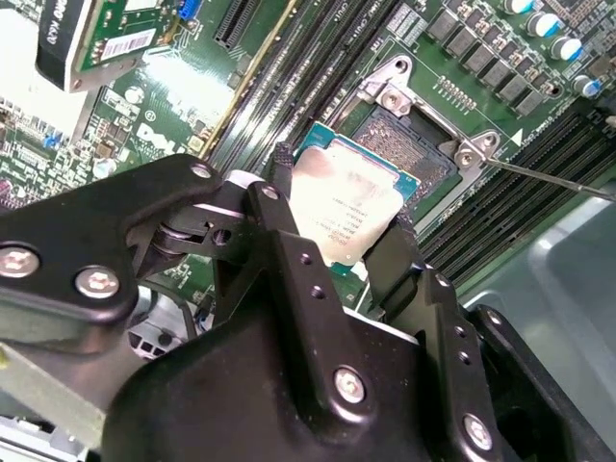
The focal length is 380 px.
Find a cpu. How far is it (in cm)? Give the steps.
Location: (348, 211)
Edges: (292, 169), (384, 230)
Apparent size = √((384 - 292)² + (230 - 169)²) = 110 px
Physical size ≈ 4.3 cm
Distance = focal length · physical size / apparent size = 380 · 4.3 / 110 = 14.9 cm
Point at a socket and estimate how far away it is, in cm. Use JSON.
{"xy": [419, 155], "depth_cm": 18.4}
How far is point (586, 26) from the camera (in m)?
0.152
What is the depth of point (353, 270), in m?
0.228
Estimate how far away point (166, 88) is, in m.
0.178
